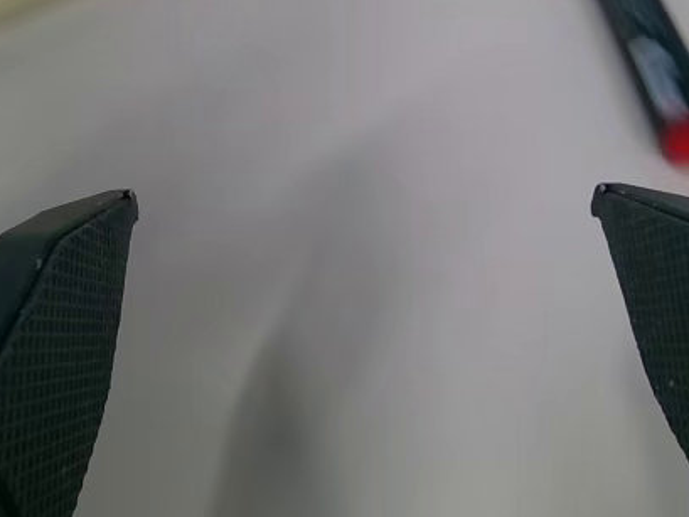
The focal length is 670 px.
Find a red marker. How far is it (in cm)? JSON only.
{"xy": [688, 122], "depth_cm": 19.0}
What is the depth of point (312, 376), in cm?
13.3
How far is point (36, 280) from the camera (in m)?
0.068
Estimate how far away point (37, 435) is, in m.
0.065
